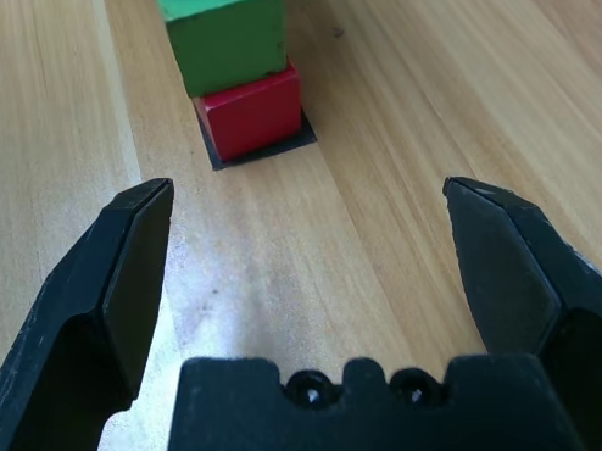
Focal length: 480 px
Ignore everything else; how wide is the red block at (252,116), in centimeters? No need to be exact. Spell it out. four centimetres
Is the green block at (223,27) or is the red block at (252,116) the farther one from the camera? the red block
Measure the red block at (252,116) to the green block at (223,27), straight line. Give it in centimeters. No need to be exact. Spell it out. four centimetres
